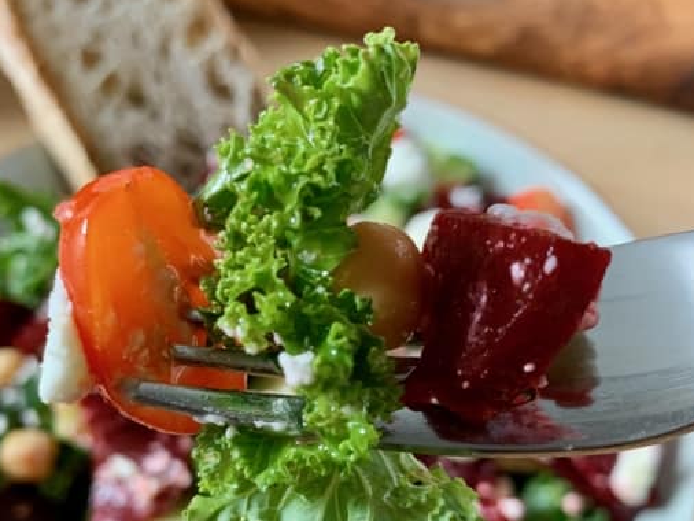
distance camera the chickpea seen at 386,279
6.2 in from the camera.
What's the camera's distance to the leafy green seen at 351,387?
Estimated at 5.8 in.
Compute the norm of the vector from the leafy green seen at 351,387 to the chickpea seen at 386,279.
Straight line: 0.6 in.
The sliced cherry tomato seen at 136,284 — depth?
About 6.1 in from the camera.
